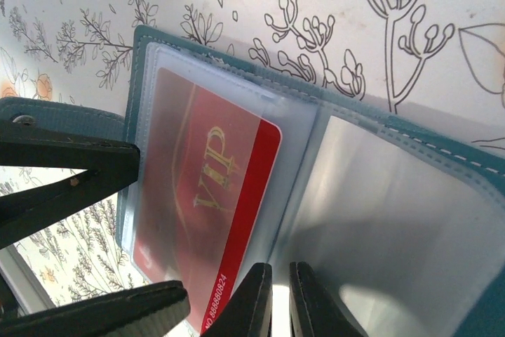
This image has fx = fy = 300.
How far to the side of the end effector does the red VIP credit card lie? Answer in meters. Reply in plain English.
Estimate: 0.020 meters to the left.
How far the fingers are from the card holder @ (427,226)? Answer in meters. Reply in plain English.
Estimated at 0.046 meters.
In the gripper's camera frame: up or down to point at the red VIP credit card? Reply in plain English.
Go up to aim at the red VIP credit card.
What's the approach distance from the fingertips to the red VIP credit card? Answer in meters. Reply in plain English.
Still 0.012 meters.
